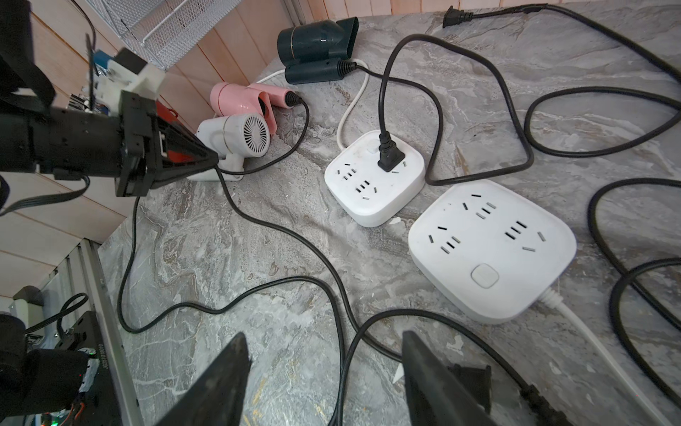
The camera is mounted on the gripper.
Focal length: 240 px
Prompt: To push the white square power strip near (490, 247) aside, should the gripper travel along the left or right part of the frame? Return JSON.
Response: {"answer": "right"}

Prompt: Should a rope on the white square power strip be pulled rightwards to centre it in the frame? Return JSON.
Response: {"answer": "no"}

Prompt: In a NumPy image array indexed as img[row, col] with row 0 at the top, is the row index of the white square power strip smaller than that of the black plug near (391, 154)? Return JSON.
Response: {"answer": "no"}

